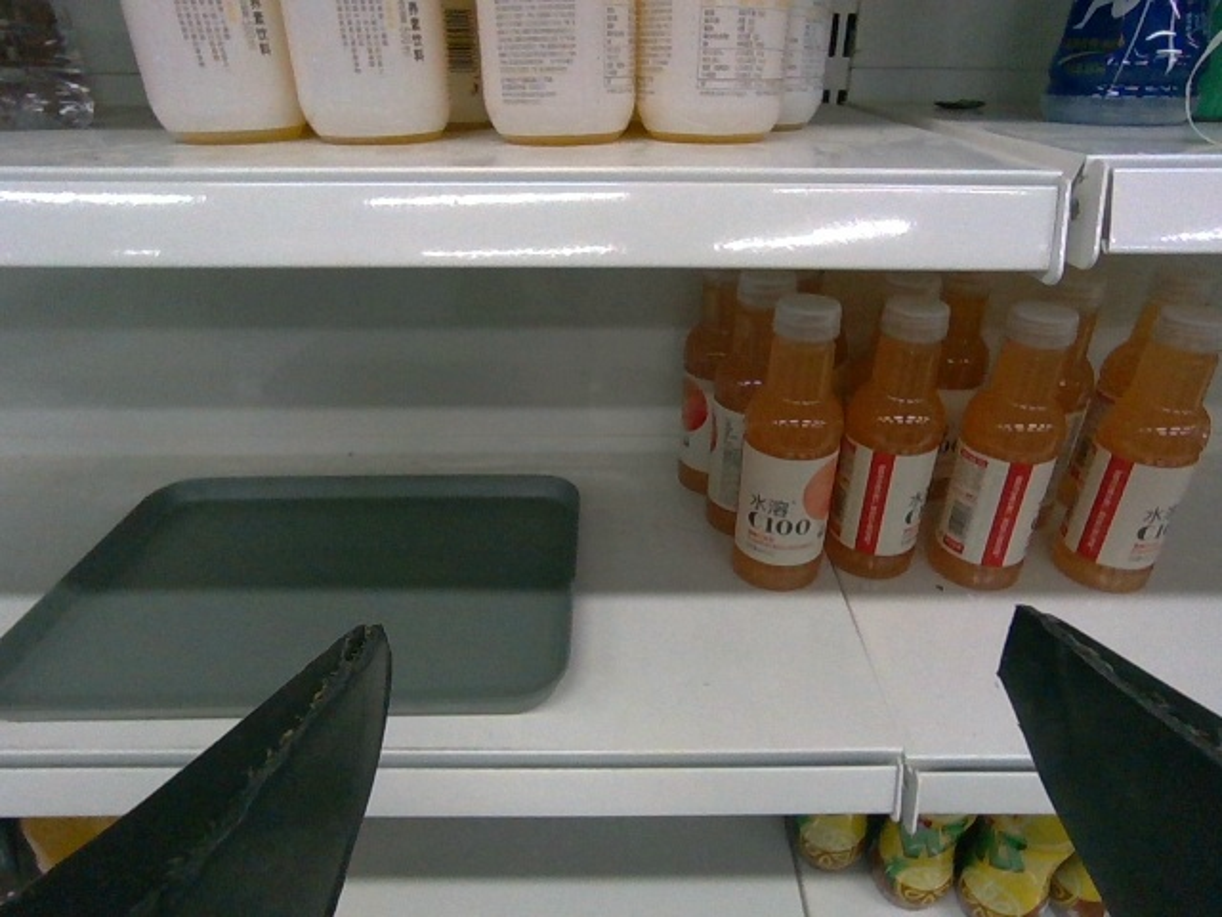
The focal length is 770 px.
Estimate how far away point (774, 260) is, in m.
0.271
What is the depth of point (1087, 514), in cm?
51.2
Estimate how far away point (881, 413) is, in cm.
49.0
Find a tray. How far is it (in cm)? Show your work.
Pixel: (421, 597)
Edge pixels: (43, 600), (570, 592)
Apparent size = sqrt((570 - 43)^2 + (600 - 592)^2) = 527 px
Physical size ≈ 34.2 cm
Distance = focal length * physical size / apparent size = 770 * 34.2 / 527 = 50.0 cm
